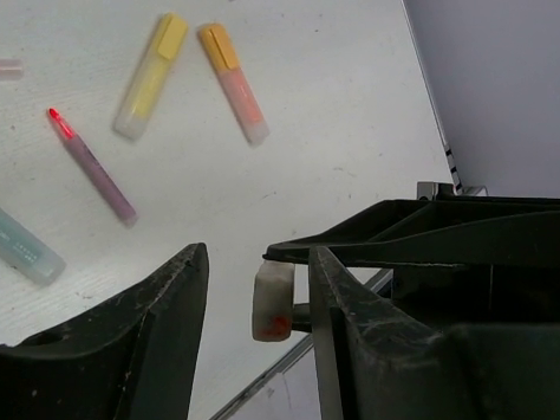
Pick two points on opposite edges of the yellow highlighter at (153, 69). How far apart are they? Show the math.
True size: about 11.5 cm
Endpoints: (125, 135), (177, 16)
Apparent size = sqrt((177 - 125)^2 + (135 - 16)^2) = 130 px
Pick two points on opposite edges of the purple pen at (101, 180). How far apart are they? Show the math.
True size: about 10.8 cm
Endpoints: (48, 109), (133, 223)
Apparent size = sqrt((133 - 48)^2 + (223 - 109)^2) = 142 px
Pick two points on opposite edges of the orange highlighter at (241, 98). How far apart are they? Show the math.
True size: about 12.0 cm
Endpoints: (208, 25), (261, 141)
Apparent size = sqrt((261 - 208)^2 + (141 - 25)^2) = 128 px
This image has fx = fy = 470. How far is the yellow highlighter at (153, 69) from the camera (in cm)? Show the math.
Distance = focal length * true size / apparent size = 470 * 11.5 / 130 = 41.6 cm
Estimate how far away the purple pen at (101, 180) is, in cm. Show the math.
Distance = focal length * true size / apparent size = 470 * 10.8 / 142 = 35.7 cm
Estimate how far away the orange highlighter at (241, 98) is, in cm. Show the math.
Distance = focal length * true size / apparent size = 470 * 12.0 / 128 = 44.1 cm
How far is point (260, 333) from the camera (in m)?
0.145
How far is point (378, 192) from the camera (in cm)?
59.3
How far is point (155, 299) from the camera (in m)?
0.096
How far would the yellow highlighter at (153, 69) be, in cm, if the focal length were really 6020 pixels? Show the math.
Distance = focal length * true size / apparent size = 6020 * 11.5 / 130 = 532.5 cm
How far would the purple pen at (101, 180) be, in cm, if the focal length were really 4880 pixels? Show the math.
Distance = focal length * true size / apparent size = 4880 * 10.8 / 142 = 371.2 cm
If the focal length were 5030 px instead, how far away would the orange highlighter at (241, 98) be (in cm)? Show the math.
Distance = focal length * true size / apparent size = 5030 * 12.0 / 128 = 471.6 cm
